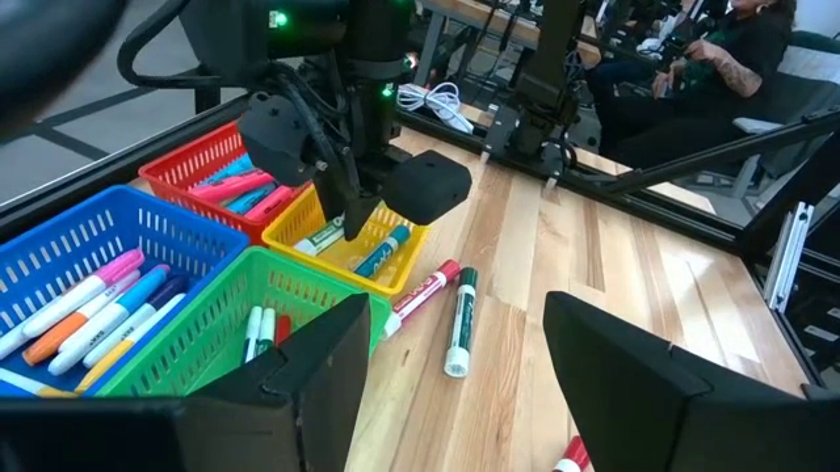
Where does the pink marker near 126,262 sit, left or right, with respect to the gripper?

It's left for the pink marker near 126,262.

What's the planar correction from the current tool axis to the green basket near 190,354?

Jog 15.9 cm left and 10.6 cm down.

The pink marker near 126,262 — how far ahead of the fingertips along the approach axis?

Approximately 19.2 cm.

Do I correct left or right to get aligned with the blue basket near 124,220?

My answer: left.

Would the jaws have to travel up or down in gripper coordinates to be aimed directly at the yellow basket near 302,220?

You'd move down.

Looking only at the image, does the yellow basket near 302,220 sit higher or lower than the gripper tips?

In the image, the yellow basket near 302,220 appears higher than the gripper tips.

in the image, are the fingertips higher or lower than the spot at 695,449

In the image, the fingertips appear higher than the spot at 695,449.

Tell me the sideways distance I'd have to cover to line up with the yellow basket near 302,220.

Something like 11.8 cm left.

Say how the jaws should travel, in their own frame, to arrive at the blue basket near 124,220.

Move the gripper 24.2 cm left, 4.2 cm down and 21.4 cm forward.

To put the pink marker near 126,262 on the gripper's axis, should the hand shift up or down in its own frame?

For pointing at the pink marker near 126,262, the required vertical shift in the gripper's frame is down.

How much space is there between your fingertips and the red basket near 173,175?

About 35.7 cm straight-line.

